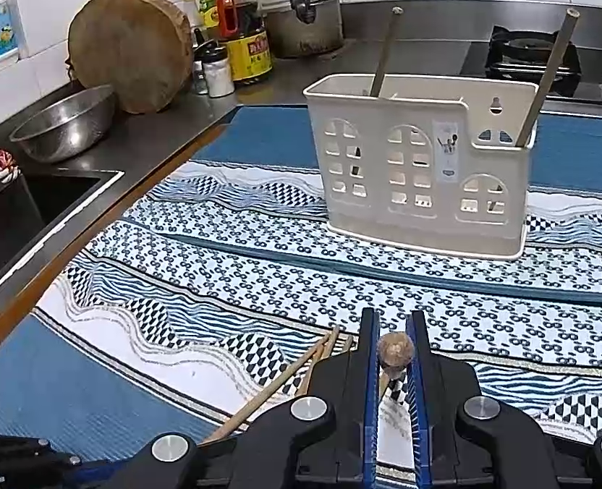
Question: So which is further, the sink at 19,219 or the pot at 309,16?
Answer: pot

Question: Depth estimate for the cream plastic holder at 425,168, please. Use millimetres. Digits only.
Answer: 346

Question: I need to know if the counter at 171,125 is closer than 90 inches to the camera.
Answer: Yes.

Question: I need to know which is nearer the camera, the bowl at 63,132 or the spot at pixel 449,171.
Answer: spot at pixel 449,171

